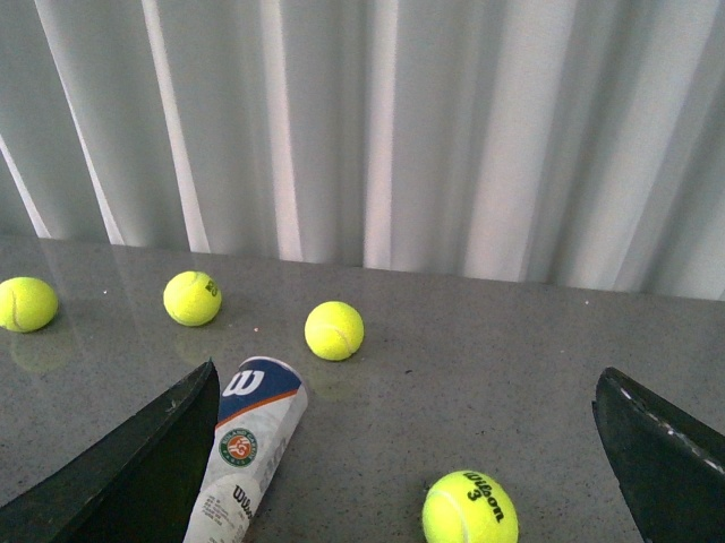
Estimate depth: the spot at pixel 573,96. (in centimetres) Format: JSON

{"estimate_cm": 56.9}

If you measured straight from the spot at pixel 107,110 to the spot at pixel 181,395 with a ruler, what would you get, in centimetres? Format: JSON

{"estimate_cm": 70.8}

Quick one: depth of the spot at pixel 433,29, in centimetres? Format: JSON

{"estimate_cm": 53.5}

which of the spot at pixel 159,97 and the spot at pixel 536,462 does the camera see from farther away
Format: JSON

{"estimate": "spot at pixel 159,97"}

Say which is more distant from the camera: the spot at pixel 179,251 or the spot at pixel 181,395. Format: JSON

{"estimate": "spot at pixel 179,251"}

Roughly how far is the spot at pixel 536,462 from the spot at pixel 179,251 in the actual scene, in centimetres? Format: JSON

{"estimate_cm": 61.9}

